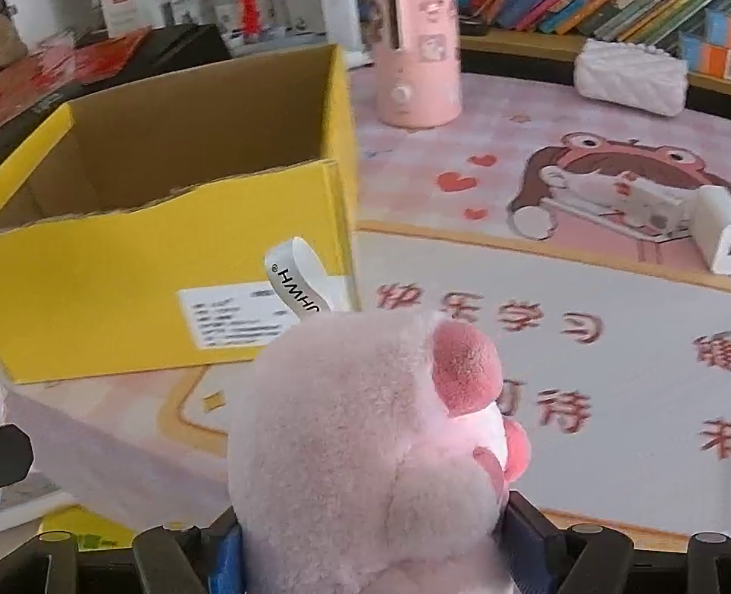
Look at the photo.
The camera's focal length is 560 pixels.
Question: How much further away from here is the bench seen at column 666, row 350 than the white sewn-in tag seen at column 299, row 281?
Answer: by 0.166 metres

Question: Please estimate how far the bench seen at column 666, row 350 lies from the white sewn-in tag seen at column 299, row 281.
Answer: About 0.253 metres, straight-line.

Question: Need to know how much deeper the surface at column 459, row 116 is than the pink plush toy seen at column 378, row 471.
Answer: Roughly 0.458 metres farther from the camera.

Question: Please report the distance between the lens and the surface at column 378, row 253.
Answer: Its depth is about 0.387 metres.

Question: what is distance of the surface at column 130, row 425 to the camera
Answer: It's 0.292 metres away.

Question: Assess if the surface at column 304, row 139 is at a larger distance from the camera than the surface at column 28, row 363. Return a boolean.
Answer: True

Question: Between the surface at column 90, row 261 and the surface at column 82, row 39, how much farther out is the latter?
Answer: That's about 0.721 metres.

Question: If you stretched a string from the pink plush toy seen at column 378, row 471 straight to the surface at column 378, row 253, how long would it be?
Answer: It's about 0.294 metres.

